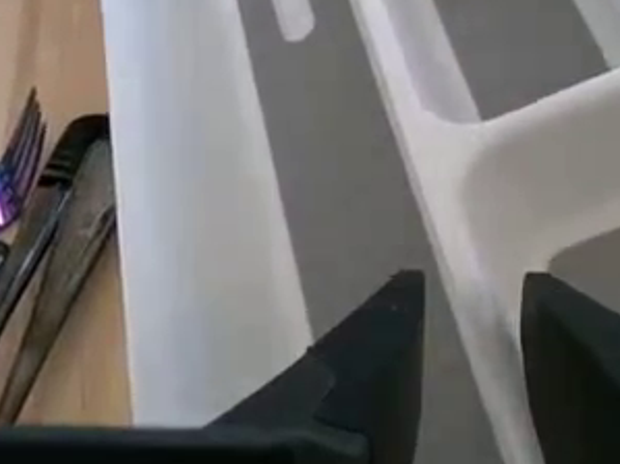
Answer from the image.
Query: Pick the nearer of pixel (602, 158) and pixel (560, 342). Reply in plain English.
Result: Measured from the camera, the closer of pixel (602, 158) and pixel (560, 342) is pixel (560, 342).
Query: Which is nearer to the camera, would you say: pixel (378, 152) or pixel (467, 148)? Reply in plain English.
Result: Between pixel (467, 148) and pixel (378, 152), the nearer to the camera turns out to be pixel (467, 148).
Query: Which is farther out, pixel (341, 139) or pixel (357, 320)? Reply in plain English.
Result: Of pixel (341, 139) and pixel (357, 320), the one sitting further away is pixel (341, 139).
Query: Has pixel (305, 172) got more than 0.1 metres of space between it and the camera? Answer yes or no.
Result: Yes.
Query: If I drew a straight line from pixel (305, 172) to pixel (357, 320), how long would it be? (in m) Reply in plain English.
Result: Pixel (305, 172) and pixel (357, 320) sit about 0.108 metres from each other.
